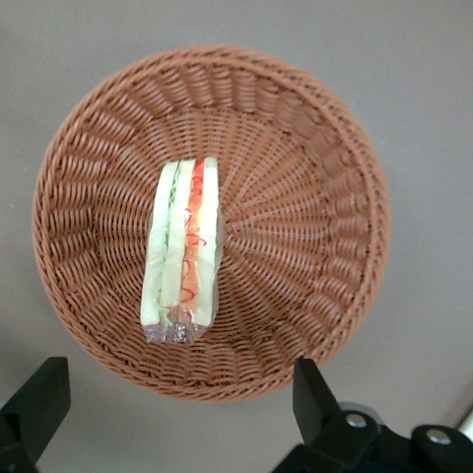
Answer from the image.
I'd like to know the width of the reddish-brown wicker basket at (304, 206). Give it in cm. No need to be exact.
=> That'd be about 29 cm.
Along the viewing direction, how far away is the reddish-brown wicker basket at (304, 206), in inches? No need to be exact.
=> About 14 in.
